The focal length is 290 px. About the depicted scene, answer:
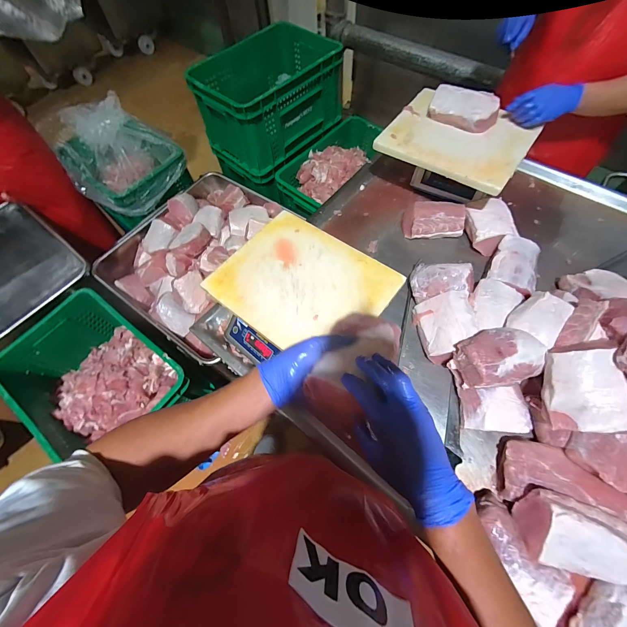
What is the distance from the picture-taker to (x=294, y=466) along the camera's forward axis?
347 millimetres

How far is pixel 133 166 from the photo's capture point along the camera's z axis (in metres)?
1.367

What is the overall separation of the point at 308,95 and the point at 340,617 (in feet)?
4.397

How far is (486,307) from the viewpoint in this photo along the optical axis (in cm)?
69.4

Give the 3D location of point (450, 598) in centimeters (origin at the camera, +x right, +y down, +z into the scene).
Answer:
(11.8, 24.4, 24.6)

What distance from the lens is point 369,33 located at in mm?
1609

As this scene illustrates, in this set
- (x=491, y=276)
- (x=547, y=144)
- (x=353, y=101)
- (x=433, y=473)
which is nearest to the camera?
(x=433, y=473)

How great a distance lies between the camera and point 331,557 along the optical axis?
0.223 meters

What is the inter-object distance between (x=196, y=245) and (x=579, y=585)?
4.108 ft

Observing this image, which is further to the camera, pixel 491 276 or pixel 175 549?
pixel 491 276

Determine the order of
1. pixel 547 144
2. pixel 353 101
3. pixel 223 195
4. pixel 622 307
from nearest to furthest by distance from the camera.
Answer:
pixel 622 307 < pixel 547 144 < pixel 223 195 < pixel 353 101

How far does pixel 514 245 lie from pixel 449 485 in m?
0.711

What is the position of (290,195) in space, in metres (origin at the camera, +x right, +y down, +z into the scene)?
(-0.092, -0.468, 1.134)

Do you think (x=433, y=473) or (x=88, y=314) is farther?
(x=88, y=314)

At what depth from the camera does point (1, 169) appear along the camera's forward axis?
1.017m

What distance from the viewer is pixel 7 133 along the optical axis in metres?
0.990

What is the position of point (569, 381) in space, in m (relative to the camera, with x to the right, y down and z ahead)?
(0.485, 0.130, 0.544)

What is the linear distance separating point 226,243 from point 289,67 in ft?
2.837

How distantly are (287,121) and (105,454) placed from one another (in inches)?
45.61

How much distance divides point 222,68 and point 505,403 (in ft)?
4.767

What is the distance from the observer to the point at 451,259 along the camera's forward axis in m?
0.847

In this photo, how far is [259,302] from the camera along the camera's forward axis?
2.084ft

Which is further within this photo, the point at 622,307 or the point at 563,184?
the point at 563,184
